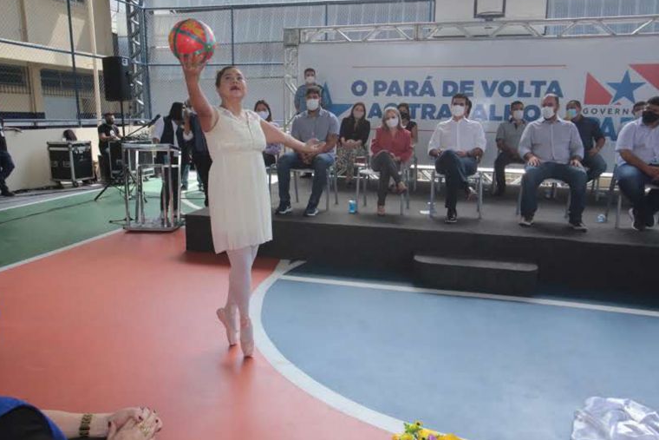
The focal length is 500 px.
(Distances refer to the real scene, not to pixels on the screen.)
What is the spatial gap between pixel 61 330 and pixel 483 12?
7383mm

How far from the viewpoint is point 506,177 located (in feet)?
31.0

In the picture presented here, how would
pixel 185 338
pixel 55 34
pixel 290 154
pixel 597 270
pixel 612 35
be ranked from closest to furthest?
pixel 185 338 < pixel 597 270 < pixel 290 154 < pixel 612 35 < pixel 55 34

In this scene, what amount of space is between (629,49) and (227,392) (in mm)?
6666

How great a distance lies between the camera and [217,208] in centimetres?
251

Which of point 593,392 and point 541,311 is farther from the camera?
point 541,311

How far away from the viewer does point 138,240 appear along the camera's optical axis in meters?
5.26

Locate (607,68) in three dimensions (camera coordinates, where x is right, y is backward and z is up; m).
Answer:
(3.65, -6.54, 1.99)

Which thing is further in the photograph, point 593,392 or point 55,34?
point 55,34

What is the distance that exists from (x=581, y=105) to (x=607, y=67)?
22.1 inches

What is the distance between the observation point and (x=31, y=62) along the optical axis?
479 inches

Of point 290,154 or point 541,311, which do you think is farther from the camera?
point 290,154

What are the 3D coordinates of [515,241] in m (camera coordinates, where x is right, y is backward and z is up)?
(1.52, -4.06, -0.18)

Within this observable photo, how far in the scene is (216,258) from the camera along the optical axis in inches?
185

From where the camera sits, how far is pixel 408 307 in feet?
11.7

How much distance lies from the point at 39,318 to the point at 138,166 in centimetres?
253

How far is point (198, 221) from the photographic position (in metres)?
4.77

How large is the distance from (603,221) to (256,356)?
3629 millimetres

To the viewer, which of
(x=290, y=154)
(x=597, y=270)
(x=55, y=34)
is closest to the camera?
(x=597, y=270)

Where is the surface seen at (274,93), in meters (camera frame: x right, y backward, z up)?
(-1.25, -11.27, 2.88)

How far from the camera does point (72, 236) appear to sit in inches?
215

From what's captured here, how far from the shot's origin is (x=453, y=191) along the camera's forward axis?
4.60 m

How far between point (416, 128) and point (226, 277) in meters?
3.97
